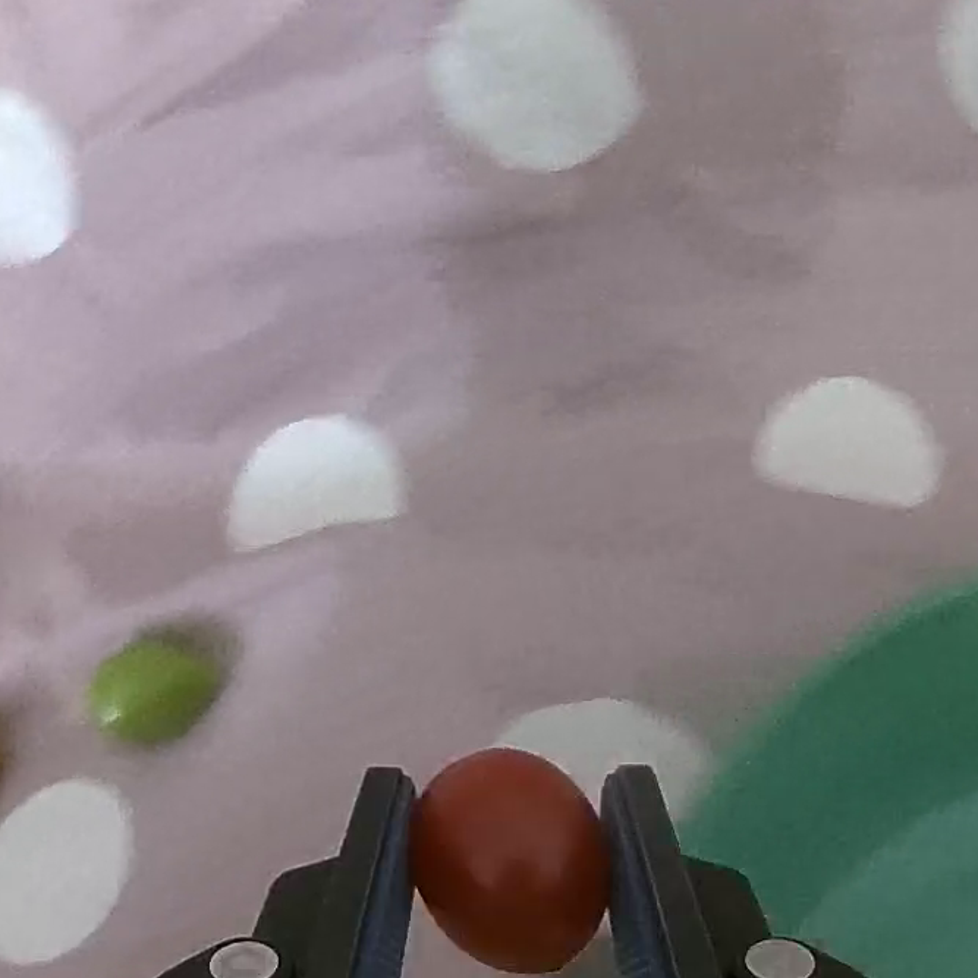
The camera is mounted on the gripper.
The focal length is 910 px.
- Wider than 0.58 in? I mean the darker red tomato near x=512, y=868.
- Yep
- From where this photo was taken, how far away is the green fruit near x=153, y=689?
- 28.3 cm
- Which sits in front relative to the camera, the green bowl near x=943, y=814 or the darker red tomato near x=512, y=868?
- The darker red tomato
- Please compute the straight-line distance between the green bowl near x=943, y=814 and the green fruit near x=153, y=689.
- 24.3 cm
